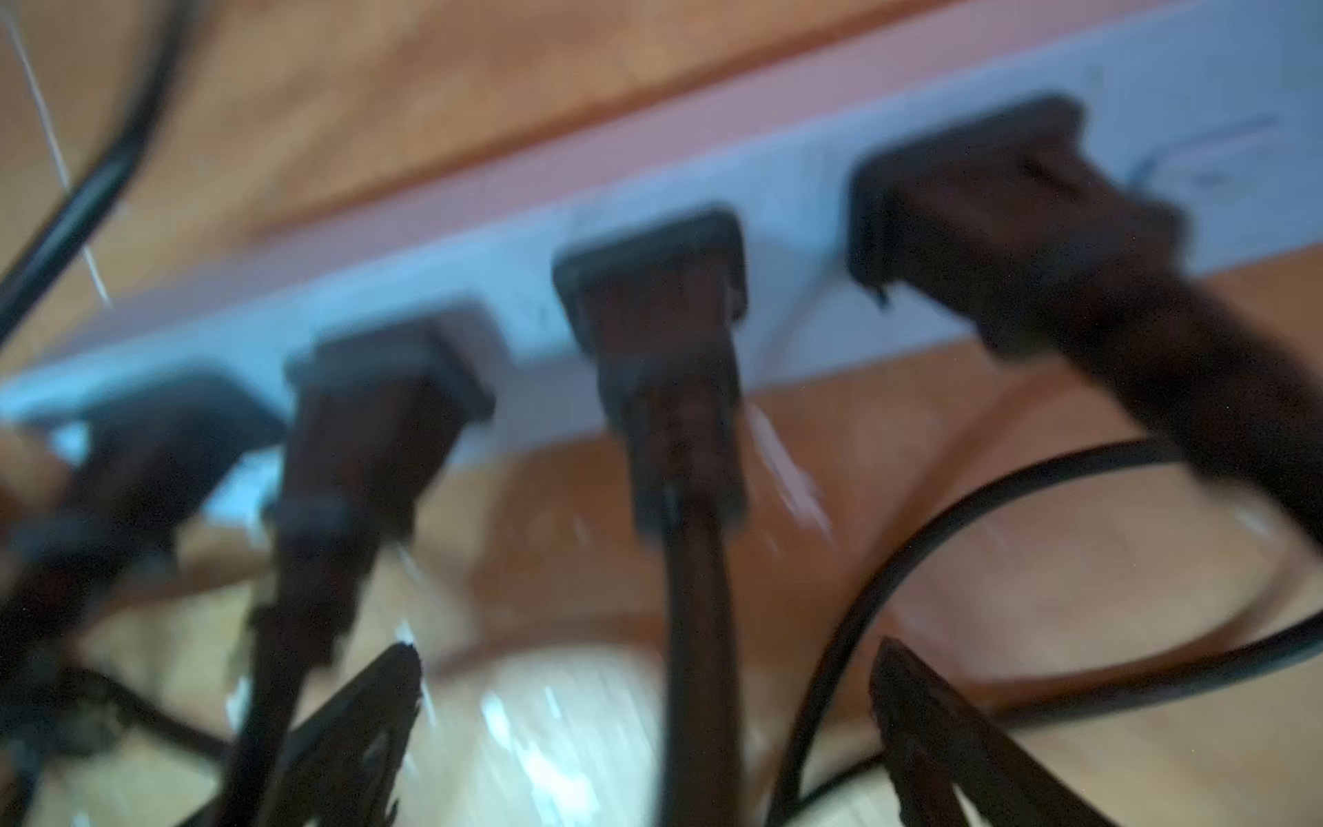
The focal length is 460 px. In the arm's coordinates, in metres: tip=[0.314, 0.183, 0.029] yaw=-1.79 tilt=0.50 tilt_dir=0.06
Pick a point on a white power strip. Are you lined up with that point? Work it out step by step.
White power strip: at (1196, 78)
Spot straight below the gripper: (660, 629)
Error right in the picture: about 0.082 m
Error up in the picture: about 0.094 m
Picture right, in the arm's axes = (cos(yaw), sin(yaw)) = (cos(-1.79), sin(-1.79)) = (-0.217, -0.976)
Picture up, in the arm's axes = (-sin(yaw), cos(yaw)) = (0.976, -0.217)
Move = error right * picture right + error up * picture up = 0.082 * (-0.217, -0.976) + 0.094 * (0.976, -0.217) = (0.074, -0.100) m
New position = tip + move = (0.314, 0.183) + (0.074, -0.100) = (0.388, 0.083) m
Length of the move = sqrt(0.074^2 + (-0.100)^2) = 0.124 m
Lined up (within 0.02 m)? 0.124 >= 0.02, so no
